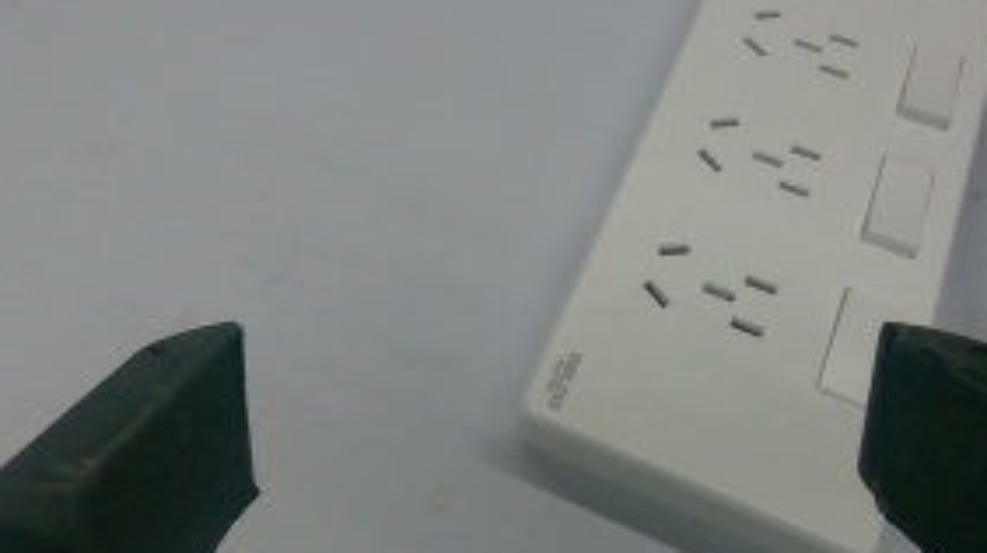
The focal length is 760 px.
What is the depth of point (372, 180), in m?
0.235
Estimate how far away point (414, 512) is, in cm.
19.3
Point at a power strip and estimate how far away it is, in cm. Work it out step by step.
Pixel: (771, 246)
Opposite edges: (628, 175), (947, 254)
Apparent size = √((947 - 628)² + (254 - 175)²) = 329 px
Actual size ≈ 8.4 cm
Distance = focal length × actual size / apparent size = 760 × 8.4 / 329 = 19.4 cm
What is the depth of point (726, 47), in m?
0.222
